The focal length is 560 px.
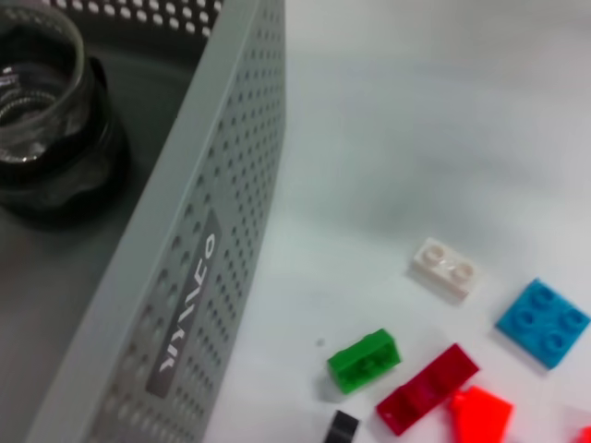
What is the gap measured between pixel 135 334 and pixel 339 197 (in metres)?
0.190

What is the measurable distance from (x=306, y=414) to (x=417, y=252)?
0.101 metres

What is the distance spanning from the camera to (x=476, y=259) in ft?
0.960

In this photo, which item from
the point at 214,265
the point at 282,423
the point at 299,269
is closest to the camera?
the point at 214,265

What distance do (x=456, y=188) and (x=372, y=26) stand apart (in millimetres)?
132

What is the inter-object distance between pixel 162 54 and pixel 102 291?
0.257 metres

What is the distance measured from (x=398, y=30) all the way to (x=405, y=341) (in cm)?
20.9

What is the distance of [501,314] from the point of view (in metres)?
0.279

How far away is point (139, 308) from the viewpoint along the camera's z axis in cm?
11.8

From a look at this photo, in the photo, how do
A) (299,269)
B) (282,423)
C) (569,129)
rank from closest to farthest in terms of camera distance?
(282,423)
(299,269)
(569,129)

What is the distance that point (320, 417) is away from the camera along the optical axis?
25.8 cm

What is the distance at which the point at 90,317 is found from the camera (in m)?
0.116

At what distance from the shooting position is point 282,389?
26.4cm

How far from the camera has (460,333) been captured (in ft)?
0.901

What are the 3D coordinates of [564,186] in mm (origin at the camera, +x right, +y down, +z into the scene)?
(151, -21, 312)

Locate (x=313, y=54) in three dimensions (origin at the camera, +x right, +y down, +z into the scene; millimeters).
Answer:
(15, -109, 362)

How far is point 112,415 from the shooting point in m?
0.137

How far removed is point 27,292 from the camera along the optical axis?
288 millimetres

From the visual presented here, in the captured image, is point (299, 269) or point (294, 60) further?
point (294, 60)

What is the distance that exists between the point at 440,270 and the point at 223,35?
173mm

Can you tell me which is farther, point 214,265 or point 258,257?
point 258,257

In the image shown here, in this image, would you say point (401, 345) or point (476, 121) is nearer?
point (401, 345)

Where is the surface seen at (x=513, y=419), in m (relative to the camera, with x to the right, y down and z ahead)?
(0.101, 0.088, 0.255)
